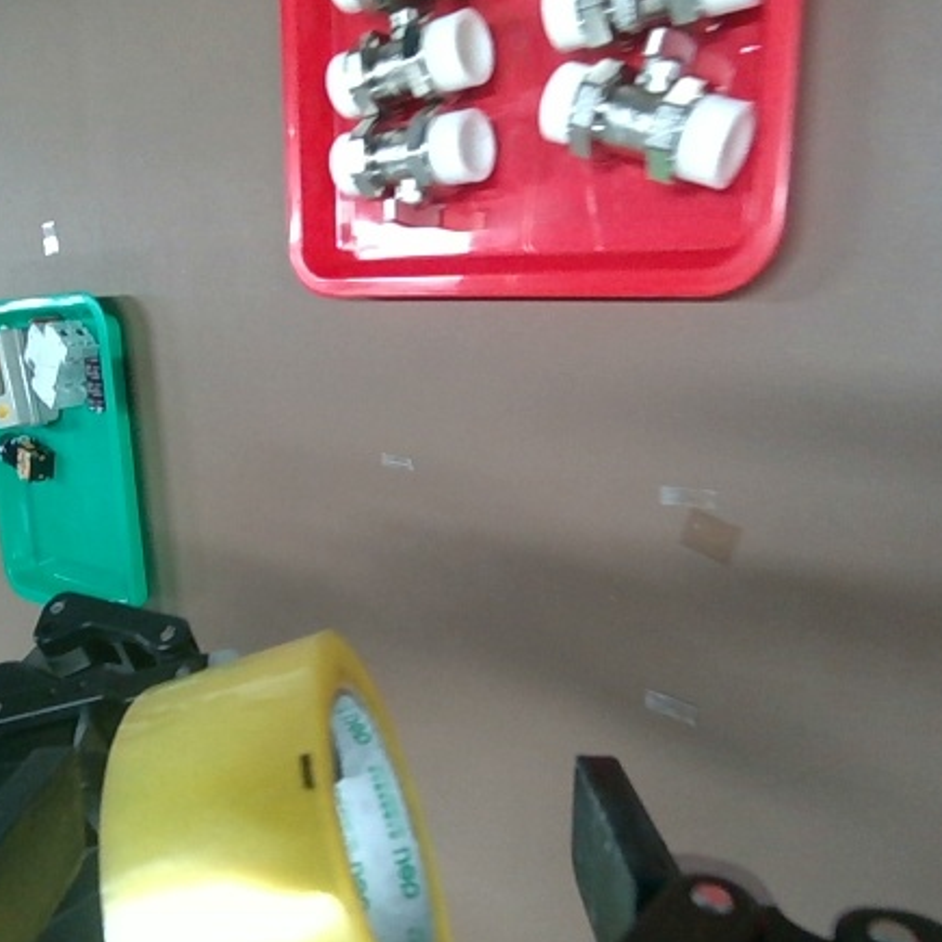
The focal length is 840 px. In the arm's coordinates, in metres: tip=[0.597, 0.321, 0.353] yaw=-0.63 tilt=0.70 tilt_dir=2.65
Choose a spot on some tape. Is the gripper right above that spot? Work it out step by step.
Tape: at (267, 858)
Spot straight below the gripper: (335, 771)
Error right in the picture ≈ 0.000 m
Error up in the picture ≈ -0.007 m
Picture right, in the arm's axes = (cos(yaw), sin(yaw)) = (cos(-0.63), sin(-0.63)) = (0.808, -0.589)
Picture up, in the arm's axes = (-sin(yaw), cos(yaw)) = (0.589, 0.808)
Move = error right × picture right + error up × picture up = 0.000 × (0.808, -0.589) + (-0.007) × (0.589, 0.808) = (-0.004, -0.006) m
Target = tip + move = (0.597, 0.321) + (-0.004, -0.006) = (0.593, 0.315) m
Length of the move = √((-0.004)² + (-0.006)²) = 0.007 m
Lined up (within 0.02 m)? 0.007 < 0.02, so yes
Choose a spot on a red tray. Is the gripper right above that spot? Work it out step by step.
Red tray: at (555, 226)
Spot straight below the gripper: (335, 771)
Error right in the picture ≈ -0.144 m, ignoring height (the point only appears right of the landing spot because of the viewpoint)
Error up in the picture ≈ 0.129 m
Picture right, in the arm's axes = (cos(yaw), sin(yaw)) = (cos(-0.63), sin(-0.63)) = (0.808, -0.589)
Picture up, in the arm's axes = (-sin(yaw), cos(yaw)) = (0.589, 0.808)
Move = error right × picture right + error up × picture up = -0.144 × (0.808, -0.589) + 0.129 × (0.589, 0.808) = (-0.040, 0.189) m
Target = tip + move = (0.597, 0.321) + (-0.040, 0.189) = (0.557, 0.510) m
Length of the move = √((-0.040)² + 0.189²) = 0.193 m
Lined up (within 0.02 m)? 0.193 ≥ 0.02, so no
